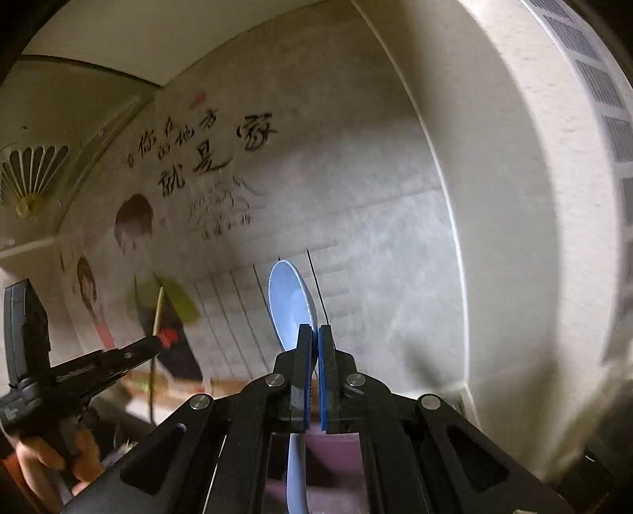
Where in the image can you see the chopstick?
(158, 308)

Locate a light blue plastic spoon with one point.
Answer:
(289, 301)

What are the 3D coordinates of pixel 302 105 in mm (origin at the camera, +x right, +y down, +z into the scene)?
(-16, -206, 259)

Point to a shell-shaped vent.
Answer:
(32,178)

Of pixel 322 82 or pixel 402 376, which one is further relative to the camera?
pixel 402 376

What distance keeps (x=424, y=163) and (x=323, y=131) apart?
0.415 feet

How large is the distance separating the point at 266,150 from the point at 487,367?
37.3 cm

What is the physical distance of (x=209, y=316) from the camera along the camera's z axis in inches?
14.57

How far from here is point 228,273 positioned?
1.115ft

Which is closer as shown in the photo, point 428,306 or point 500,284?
point 500,284

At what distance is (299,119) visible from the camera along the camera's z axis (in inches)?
10.42

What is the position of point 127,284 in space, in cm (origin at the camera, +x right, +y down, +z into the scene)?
(-41.5, 3.5, 42.1)

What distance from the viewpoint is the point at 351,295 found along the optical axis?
0.302 meters

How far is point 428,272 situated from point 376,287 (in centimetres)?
6.7

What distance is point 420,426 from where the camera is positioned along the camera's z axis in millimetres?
57

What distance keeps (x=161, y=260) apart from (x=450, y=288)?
0.456 meters

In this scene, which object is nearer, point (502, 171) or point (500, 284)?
point (502, 171)

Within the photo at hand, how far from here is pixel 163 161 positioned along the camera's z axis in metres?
0.327

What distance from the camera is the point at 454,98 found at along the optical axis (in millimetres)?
129

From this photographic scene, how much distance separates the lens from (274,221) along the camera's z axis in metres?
0.304
